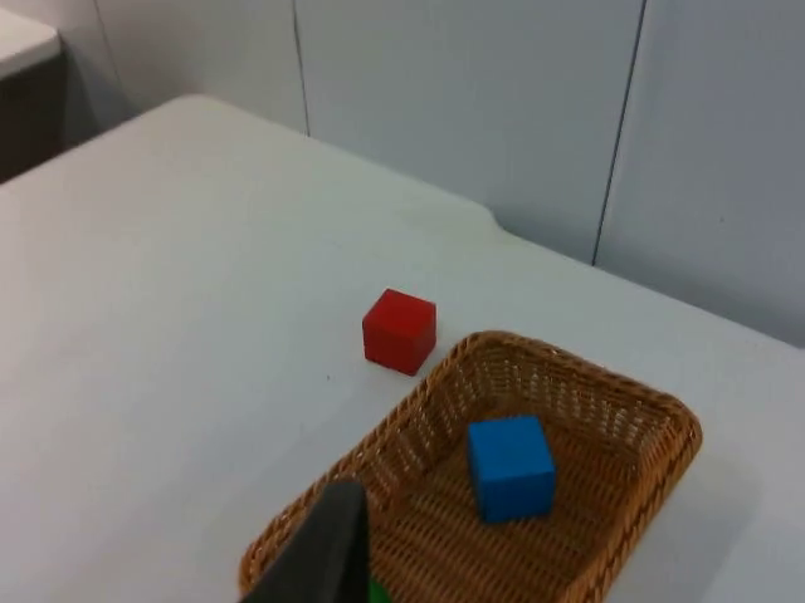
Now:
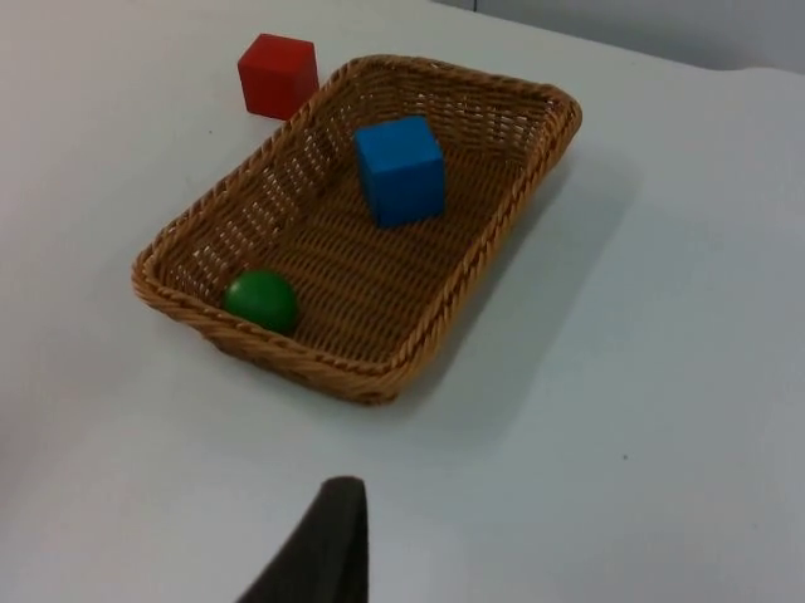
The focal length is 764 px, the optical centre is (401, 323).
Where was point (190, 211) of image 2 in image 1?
[303, 498]
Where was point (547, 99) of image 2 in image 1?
[666, 412]
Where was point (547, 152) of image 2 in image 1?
[664, 477]
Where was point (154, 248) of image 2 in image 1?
[263, 540]
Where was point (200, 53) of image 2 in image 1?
[328, 287]
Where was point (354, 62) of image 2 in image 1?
[473, 337]
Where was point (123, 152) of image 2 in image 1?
[245, 392]
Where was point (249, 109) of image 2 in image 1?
[367, 357]
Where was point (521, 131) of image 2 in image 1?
[635, 430]
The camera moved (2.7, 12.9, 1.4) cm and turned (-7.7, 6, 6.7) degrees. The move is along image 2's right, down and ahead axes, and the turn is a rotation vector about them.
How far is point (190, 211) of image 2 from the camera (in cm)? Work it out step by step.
Match in image 1: (303, 498)
Lens distortion: small
Corrected for the turn = (303, 498) rotated by (7.7, -6, -6.7) degrees = (239, 410)
Disparity in y = 410 − 211 = 199 px
Pixels from centre = 410 − 323 = 87 px
Depth = (focal length × move down − pixels from centre × move ahead) / disparity = (764 × 12.9 − 87 × 1.4) / 199 = (9855.6 − 121.8) / 199 = 9733.8 / 199 = 48.9 cm
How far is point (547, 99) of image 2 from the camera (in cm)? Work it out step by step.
Match in image 1: (666, 412)
Lens distortion: small
Corrected for the turn = (666, 412) rotated by (7.7, -6, -6.7) degrees = (581, 282)
Disparity in y = 282 − 99 = 183 px
Pixels from centre = 282 − 323 = -41 px
Depth = (focal length × move down − pixels from centre × move ahead) / disparity = (764 × 12.9 − (-41) × 1.4) / 183 = (9855.6 − (-57.4)) / 183 = 9913 / 183 = 54.2 cm
